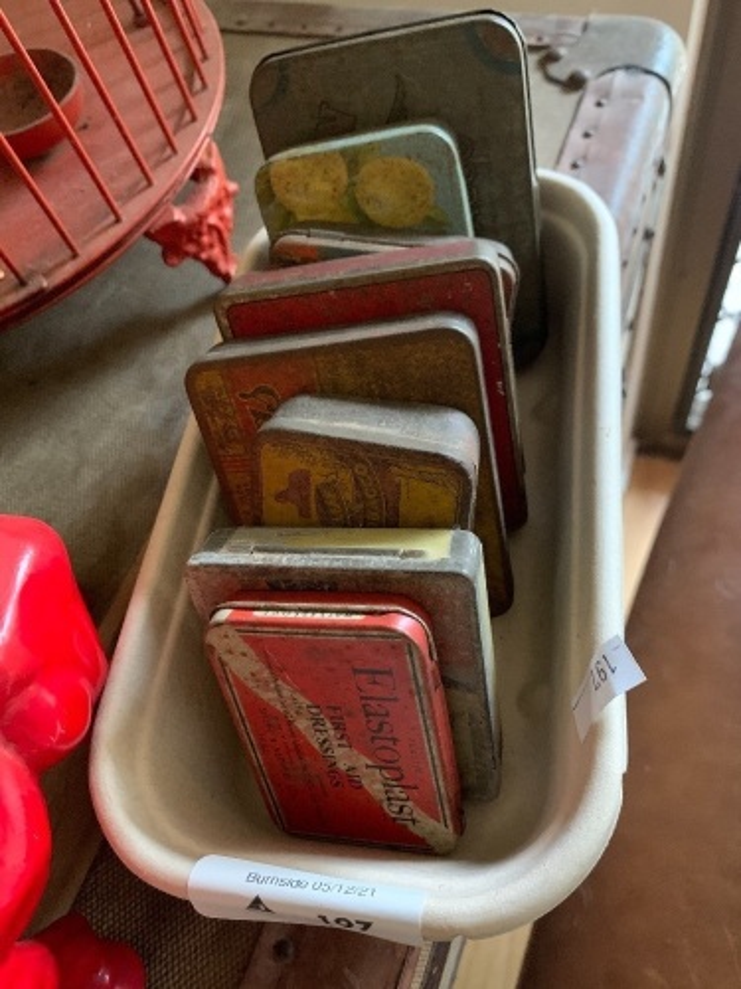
how about the rectangular metal tin @ <419, 93>, is it farther than 100 cm from the camera
Yes or no?

No

Quick one: depth of the spot at pixel <143, 448>?

I'd say 84.0 cm.

Check whether the distance from the camera to the spot at pixel <455, 697> exceeds 31 cm. Yes or no?

Yes

From where this photo was taken, how far away is the spot at pixel <664, 717>?

About 93.4 cm.

Distance of the spot at pixel <149, 614> from camera < 200 cm? Yes or no?

Yes

